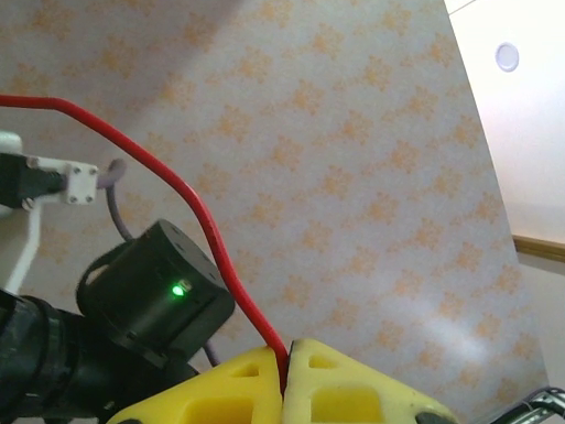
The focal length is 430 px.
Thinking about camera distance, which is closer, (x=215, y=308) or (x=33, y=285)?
(x=215, y=308)

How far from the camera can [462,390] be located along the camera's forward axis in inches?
31.60

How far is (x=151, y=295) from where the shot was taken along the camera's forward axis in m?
0.24

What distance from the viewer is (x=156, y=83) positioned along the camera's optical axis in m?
0.63

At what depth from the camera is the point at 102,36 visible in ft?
1.98

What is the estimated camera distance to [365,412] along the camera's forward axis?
7.3 centimetres

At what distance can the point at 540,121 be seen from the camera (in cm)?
192.5

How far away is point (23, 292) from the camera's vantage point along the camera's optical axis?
0.61 m

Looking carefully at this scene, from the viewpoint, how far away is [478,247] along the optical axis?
77.7 centimetres

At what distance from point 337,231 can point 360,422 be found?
2.109ft

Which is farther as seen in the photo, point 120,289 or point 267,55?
point 267,55

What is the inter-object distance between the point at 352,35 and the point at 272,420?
706 millimetres

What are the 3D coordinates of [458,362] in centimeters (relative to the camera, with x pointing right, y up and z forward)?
(32.4, -27.7, 79.5)

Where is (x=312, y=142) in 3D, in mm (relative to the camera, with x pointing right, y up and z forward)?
(47, 111, 688)

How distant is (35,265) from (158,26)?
1.254 feet

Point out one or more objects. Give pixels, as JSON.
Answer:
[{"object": "cables", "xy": [175, 187]}]

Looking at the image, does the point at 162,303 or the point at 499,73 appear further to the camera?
the point at 499,73

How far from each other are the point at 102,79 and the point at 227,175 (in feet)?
0.73
